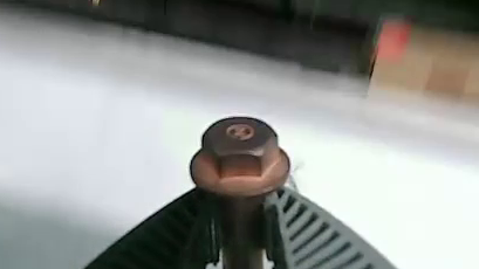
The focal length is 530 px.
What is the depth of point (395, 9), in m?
0.71
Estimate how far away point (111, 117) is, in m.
0.65
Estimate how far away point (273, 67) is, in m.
0.69
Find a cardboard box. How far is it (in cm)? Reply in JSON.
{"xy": [463, 67], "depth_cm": 64.4}
